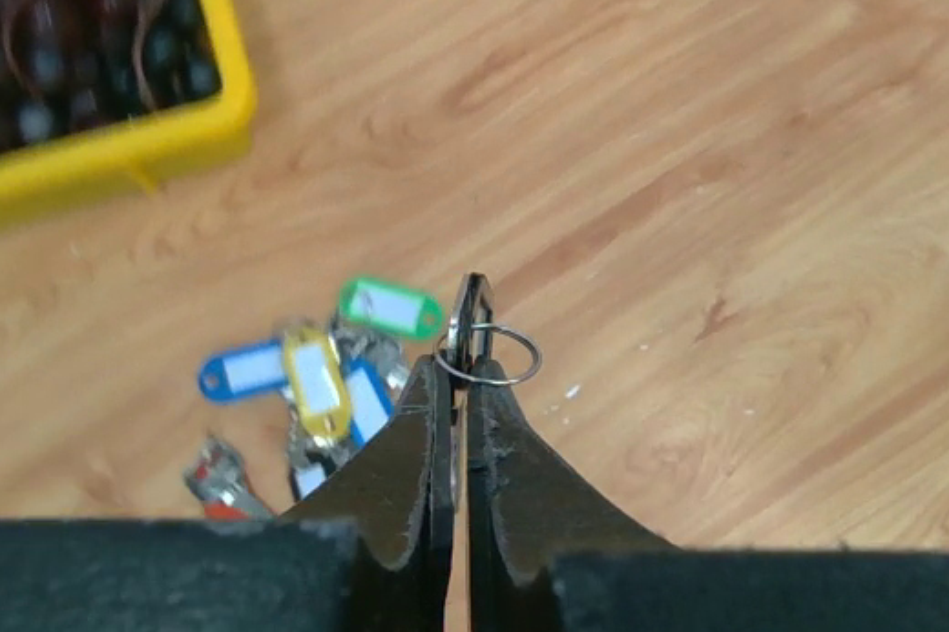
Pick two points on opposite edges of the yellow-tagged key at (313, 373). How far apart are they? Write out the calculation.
True size ~ 5.3 cm
Opposite edges: (301, 325), (332, 441)
Apparent size = sqrt((332 - 301)**2 + (441 - 325)**2) = 120 px
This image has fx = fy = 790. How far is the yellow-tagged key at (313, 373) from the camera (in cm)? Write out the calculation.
Distance from the camera = focal length * true size / apparent size = 790 * 5.3 / 120 = 34.9 cm
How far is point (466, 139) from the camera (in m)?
0.384
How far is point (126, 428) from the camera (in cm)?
34.9
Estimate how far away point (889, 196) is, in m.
0.375
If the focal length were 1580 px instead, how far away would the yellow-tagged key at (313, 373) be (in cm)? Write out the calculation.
Distance from the camera = focal length * true size / apparent size = 1580 * 5.3 / 120 = 69.8 cm
